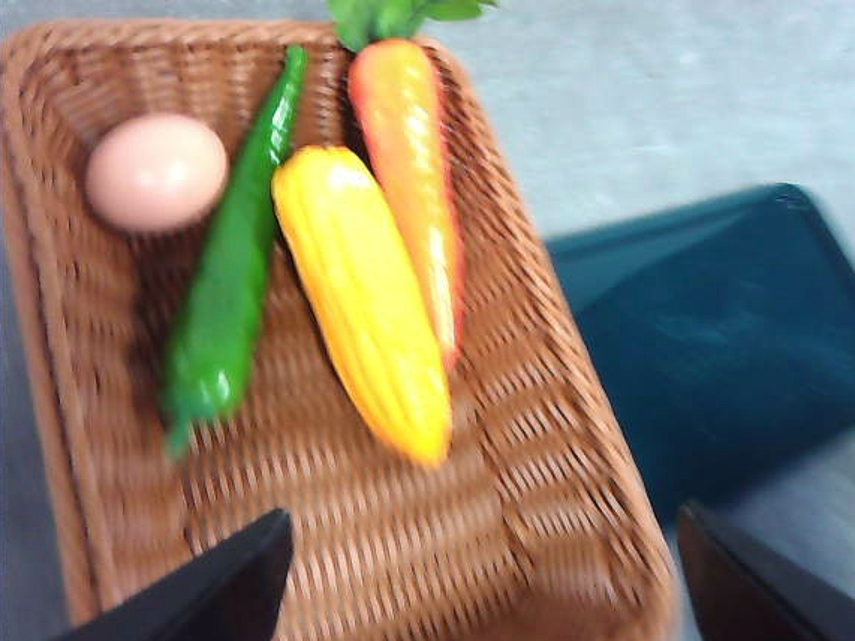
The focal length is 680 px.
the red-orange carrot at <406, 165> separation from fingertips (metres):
0.212
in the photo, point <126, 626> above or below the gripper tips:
below
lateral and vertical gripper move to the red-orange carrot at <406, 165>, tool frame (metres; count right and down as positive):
[-0.036, -0.047]
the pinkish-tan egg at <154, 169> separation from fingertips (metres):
0.230
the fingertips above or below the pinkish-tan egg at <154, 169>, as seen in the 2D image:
below
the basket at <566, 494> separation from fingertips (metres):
0.170
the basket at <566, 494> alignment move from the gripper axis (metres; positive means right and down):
[0.033, 0.083]
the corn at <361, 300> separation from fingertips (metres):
0.168
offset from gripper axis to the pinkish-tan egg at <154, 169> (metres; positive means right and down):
[-0.135, -0.046]
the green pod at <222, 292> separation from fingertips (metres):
0.190
